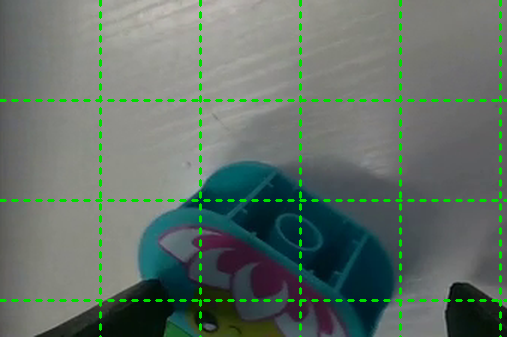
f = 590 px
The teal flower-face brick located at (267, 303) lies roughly 0.5 inches from the fingertips.
